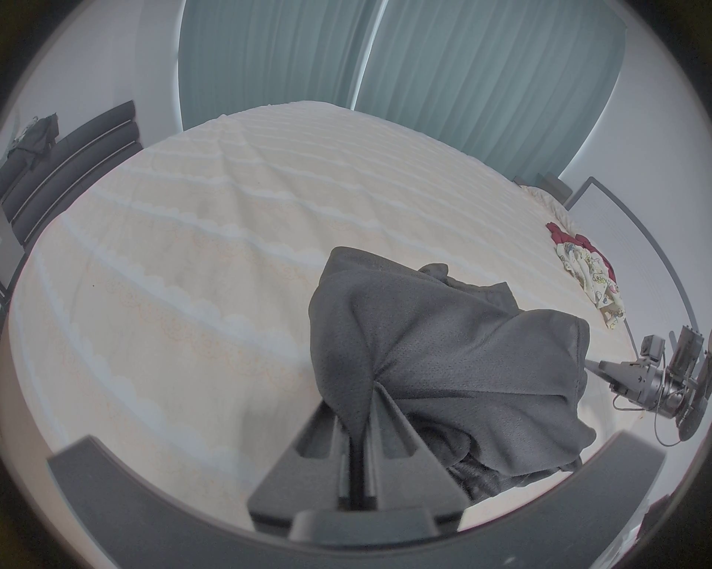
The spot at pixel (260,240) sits 16.0 cm from the camera.
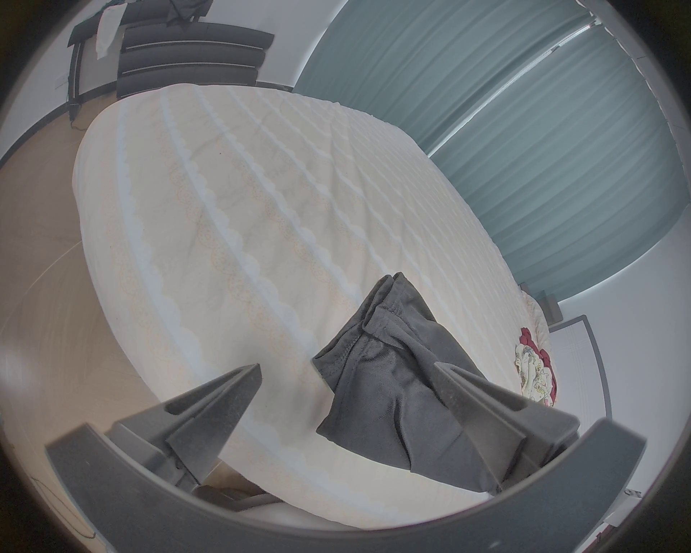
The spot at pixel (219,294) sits 13.2 cm from the camera.
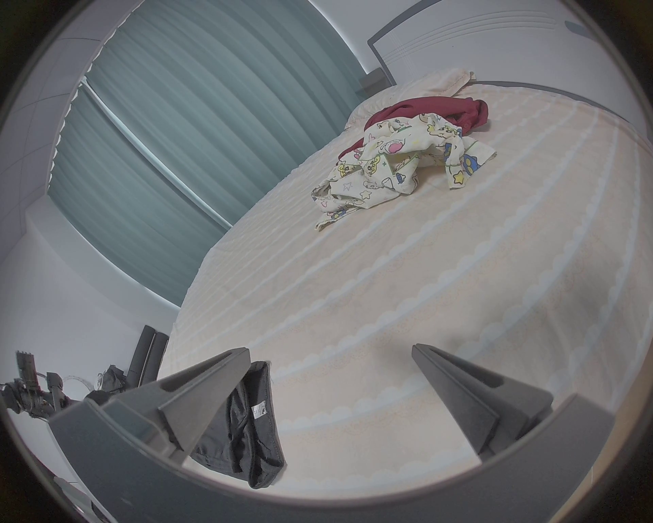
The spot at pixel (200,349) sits 43.9 cm from the camera.
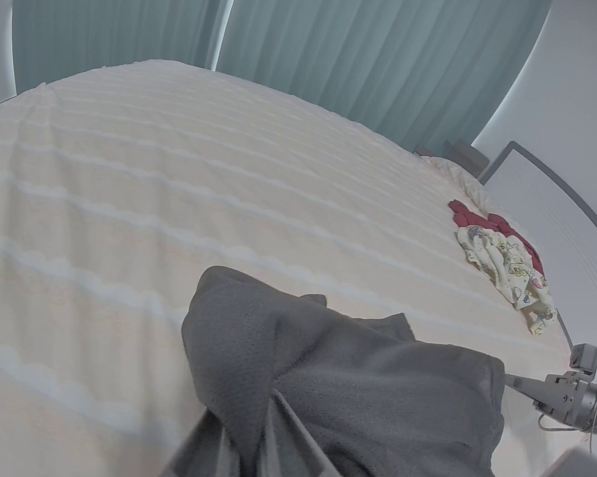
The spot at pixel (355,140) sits 80.4 cm from the camera.
